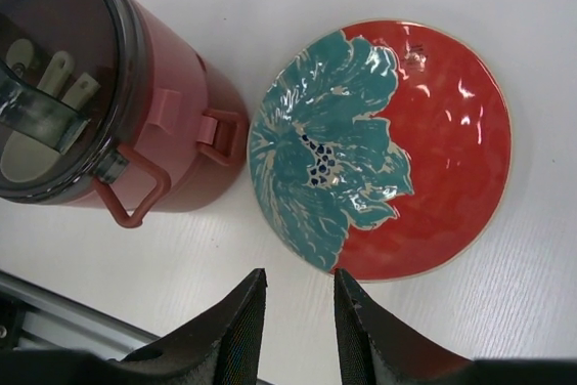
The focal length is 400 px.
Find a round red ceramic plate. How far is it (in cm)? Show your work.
Pixel: (381, 145)
Edge pixels: (249, 150), (509, 150)
Apparent size = 509 - 249 = 260 px
True size ≈ 21.0 cm
Depth = focal length * true size / apparent size = 400 * 21.0 / 260 = 32.3 cm
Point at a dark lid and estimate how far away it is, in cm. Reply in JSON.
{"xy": [51, 38], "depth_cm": 23.8}
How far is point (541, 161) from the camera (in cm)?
31.6
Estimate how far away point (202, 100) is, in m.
0.272
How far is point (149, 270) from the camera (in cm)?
40.5
